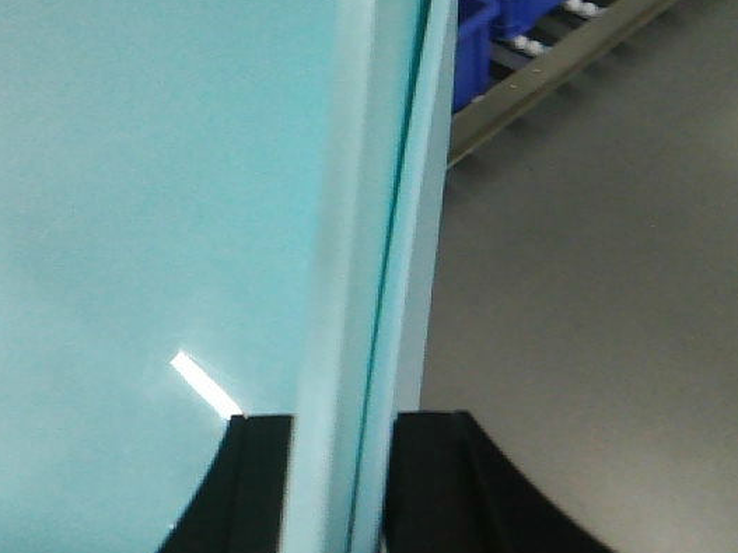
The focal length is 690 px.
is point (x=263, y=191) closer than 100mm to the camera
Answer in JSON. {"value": false}
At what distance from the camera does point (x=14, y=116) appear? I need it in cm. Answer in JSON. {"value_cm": 20.7}
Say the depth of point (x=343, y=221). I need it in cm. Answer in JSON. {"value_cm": 9.2}
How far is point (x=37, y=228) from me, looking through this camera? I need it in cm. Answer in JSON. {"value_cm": 20.8}
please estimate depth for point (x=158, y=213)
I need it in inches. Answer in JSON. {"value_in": 8.2}
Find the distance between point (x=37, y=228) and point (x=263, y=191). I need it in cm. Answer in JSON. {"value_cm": 7.0}
